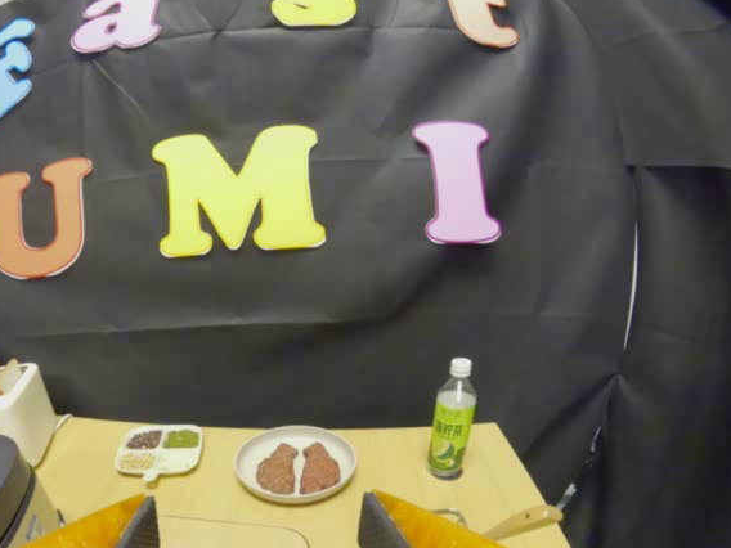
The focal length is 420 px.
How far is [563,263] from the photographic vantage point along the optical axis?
0.91 metres

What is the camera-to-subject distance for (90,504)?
434mm

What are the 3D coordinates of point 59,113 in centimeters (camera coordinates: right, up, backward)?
(-64.6, 46.7, -69.1)

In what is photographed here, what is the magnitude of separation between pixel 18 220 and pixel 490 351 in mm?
1142

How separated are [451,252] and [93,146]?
2.732ft

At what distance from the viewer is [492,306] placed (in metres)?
0.91

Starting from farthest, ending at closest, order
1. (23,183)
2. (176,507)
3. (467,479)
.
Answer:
(23,183) → (467,479) → (176,507)

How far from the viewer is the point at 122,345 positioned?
0.80m

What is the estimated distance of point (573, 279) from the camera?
0.91m

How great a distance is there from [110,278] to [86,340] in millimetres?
178

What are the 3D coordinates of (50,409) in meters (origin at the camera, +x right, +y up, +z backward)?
(-0.638, -0.303, -0.621)

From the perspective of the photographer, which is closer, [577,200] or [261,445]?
[261,445]

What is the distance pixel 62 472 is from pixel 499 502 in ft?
2.46

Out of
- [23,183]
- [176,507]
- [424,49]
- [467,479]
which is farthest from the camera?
[424,49]

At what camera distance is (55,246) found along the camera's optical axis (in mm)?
728

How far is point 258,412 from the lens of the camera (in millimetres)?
878

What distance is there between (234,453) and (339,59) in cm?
97.6

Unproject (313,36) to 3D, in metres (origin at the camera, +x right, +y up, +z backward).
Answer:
(-0.069, 0.646, -0.824)

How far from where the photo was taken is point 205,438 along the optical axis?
683 mm

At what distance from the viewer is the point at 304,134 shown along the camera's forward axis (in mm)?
853

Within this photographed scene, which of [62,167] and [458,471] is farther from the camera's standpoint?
[62,167]

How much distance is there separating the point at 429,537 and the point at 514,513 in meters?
0.54

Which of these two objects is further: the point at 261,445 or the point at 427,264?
the point at 427,264
